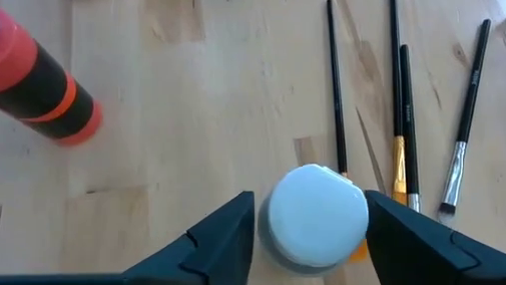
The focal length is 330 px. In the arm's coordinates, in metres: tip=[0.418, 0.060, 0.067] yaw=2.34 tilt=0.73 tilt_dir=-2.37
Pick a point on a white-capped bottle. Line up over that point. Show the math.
White-capped bottle: at (315, 218)
Where the gripper would land: (316, 207)
Offset right in the picture ≈ -0.002 m
Offset up in the picture ≈ -0.008 m
Picture right, in the arm's axes = (cos(yaw), sin(yaw)) = (cos(2.34), sin(2.34)) = (-0.696, 0.718)
Picture up, in the arm's axes = (-sin(yaw), cos(yaw)) = (-0.718, -0.696)
Move = offset right × picture right + offset up × picture up = -0.002 × (-0.696, 0.718) + (-0.008) × (-0.718, -0.696) = (0.007, 0.004) m
Goal = tip + move = (0.418, 0.060) + (0.007, 0.004) = (0.425, 0.064) m
Distance to move = √(0.007² + 0.004²) = 0.008 m
Lined up before moving (within 0.02 m)? 0.008 < 0.02, so yes
